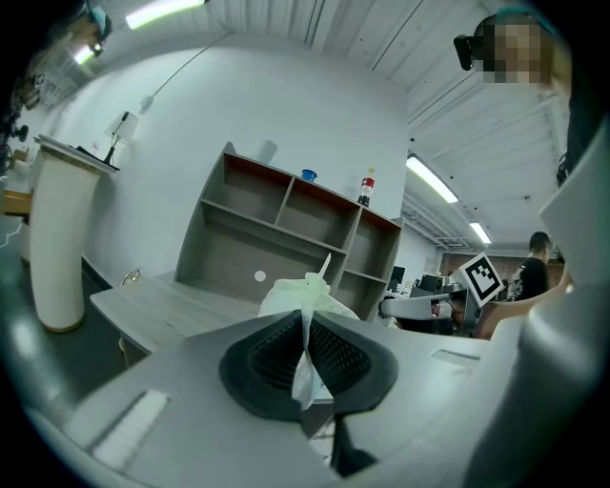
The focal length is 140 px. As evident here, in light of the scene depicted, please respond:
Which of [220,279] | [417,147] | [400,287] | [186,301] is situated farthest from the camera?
[400,287]

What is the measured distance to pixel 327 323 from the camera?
8.4cm

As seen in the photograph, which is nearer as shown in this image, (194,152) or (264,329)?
(264,329)

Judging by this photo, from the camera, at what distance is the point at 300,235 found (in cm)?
53.3

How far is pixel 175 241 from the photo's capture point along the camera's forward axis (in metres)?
0.54

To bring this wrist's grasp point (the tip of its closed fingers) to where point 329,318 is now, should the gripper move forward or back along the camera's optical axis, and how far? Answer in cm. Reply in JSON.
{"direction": "back", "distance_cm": 2.1}

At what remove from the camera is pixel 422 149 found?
60.90 inches

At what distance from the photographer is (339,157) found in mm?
717

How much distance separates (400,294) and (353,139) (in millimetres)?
2986

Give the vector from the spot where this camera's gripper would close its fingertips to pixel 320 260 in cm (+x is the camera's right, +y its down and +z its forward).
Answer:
(6.7, 3.9, 57.1)

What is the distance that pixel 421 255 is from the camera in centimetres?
387.0

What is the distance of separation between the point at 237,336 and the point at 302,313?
0.05 m

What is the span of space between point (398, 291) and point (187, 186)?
11.820ft

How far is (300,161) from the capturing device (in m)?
0.67

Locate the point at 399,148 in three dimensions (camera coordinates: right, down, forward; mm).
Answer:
(687, -678, 824)

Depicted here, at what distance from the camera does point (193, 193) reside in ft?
1.85

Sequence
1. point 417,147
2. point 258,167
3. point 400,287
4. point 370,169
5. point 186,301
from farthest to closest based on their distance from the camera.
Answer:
point 400,287, point 417,147, point 370,169, point 258,167, point 186,301

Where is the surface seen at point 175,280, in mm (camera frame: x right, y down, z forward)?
(-503, 153, 439)

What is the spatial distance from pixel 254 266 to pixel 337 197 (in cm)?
47.5

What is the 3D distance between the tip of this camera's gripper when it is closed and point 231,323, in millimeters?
418

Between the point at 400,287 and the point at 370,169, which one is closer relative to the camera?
the point at 370,169

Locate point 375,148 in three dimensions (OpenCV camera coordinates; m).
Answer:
(0.447, -0.598, 0.773)

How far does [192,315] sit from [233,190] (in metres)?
0.53

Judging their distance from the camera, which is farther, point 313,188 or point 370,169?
point 370,169

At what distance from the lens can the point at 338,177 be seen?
71.2 centimetres

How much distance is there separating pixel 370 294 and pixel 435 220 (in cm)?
401.1

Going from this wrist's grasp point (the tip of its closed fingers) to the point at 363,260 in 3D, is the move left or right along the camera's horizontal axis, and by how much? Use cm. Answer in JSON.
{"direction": "right", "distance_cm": 30.1}
